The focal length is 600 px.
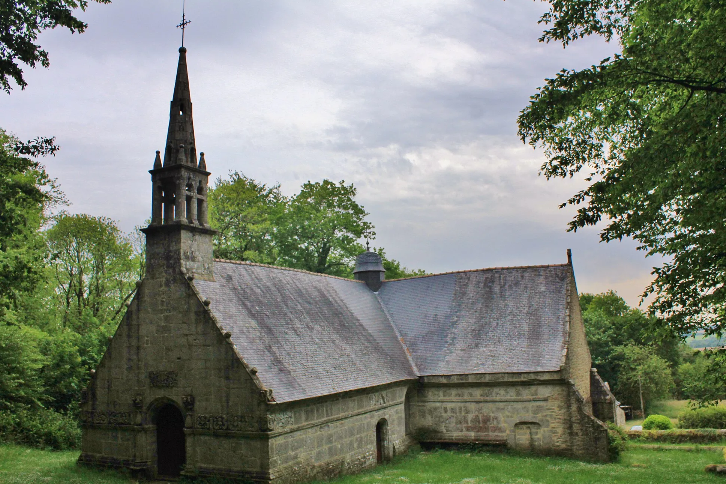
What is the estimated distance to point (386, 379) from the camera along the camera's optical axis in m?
21.7

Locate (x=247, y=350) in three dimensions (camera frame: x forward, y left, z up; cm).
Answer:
(1702, 329, -311)

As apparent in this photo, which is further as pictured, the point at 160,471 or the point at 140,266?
the point at 140,266

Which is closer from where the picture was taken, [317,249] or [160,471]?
[160,471]

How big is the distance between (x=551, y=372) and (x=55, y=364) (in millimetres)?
22252

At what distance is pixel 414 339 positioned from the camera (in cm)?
2633

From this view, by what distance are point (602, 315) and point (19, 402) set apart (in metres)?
41.6

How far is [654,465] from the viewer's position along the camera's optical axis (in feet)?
67.7

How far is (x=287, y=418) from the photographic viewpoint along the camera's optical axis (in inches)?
643

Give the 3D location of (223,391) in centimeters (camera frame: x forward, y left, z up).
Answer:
(1649, 386, -414)

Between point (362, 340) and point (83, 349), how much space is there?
616 inches

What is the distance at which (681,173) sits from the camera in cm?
949

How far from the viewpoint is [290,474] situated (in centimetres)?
1616

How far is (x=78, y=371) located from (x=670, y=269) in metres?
26.2

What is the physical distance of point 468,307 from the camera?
1056 inches

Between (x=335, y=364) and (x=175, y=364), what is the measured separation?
5184 mm

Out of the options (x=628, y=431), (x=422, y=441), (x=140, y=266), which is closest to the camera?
(x=422, y=441)

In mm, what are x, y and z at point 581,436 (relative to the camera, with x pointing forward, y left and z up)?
(21444, -7926, -7042)

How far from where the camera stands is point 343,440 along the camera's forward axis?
18656 mm

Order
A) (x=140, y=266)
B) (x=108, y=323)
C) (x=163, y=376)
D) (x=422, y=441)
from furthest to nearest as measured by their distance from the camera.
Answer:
(x=140, y=266) > (x=108, y=323) > (x=422, y=441) > (x=163, y=376)

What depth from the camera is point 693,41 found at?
9647 millimetres

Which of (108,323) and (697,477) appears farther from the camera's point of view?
(108,323)

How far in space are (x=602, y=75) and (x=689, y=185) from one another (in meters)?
2.36
